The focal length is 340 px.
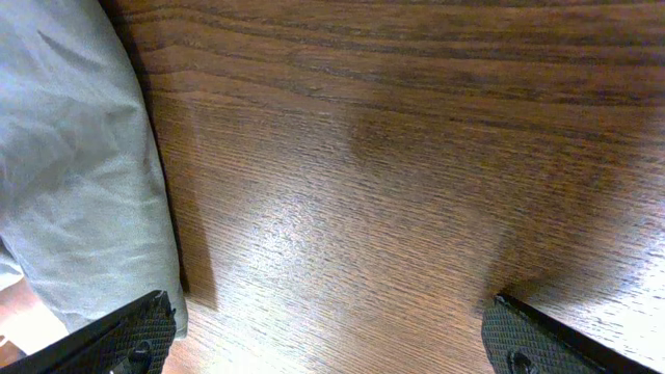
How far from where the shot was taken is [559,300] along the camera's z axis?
0.088 meters

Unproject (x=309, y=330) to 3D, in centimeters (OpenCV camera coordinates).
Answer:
(-0.9, 6.4, 14.8)

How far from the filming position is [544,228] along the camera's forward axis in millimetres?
82

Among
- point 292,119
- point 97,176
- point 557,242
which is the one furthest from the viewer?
point 97,176

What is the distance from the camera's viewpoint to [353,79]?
89 mm

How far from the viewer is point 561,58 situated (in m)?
0.066

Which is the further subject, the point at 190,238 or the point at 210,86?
the point at 190,238

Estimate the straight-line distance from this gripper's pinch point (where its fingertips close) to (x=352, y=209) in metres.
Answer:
0.031

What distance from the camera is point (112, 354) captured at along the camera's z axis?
6.9cm

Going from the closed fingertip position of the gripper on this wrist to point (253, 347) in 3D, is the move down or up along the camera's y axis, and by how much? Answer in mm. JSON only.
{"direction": "down", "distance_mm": 52}

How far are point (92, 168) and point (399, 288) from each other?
135 millimetres

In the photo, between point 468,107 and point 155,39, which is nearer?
point 468,107

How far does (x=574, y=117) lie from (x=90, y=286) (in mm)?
217

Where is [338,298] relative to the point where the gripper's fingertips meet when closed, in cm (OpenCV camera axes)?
(0.4, 0.8, 3.5)

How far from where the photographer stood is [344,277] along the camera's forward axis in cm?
12.3

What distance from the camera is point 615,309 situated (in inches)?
3.22

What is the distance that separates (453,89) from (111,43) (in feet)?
0.380

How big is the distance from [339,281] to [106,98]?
111 millimetres

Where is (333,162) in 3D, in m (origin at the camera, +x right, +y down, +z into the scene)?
(0.001, -0.007, 0.103)

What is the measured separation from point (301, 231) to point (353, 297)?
0.103 feet

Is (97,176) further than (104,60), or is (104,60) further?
(97,176)

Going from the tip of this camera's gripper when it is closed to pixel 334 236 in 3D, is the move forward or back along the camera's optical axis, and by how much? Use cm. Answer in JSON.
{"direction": "forward", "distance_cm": 2.2}

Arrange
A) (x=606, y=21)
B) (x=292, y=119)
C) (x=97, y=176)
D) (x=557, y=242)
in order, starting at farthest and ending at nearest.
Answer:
(x=97, y=176)
(x=292, y=119)
(x=557, y=242)
(x=606, y=21)

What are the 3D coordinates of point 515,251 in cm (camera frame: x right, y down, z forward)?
(4.9, 1.7, 8.8)

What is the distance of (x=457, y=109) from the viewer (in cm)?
8.0

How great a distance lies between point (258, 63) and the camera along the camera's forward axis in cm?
10.1

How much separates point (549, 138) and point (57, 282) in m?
0.229
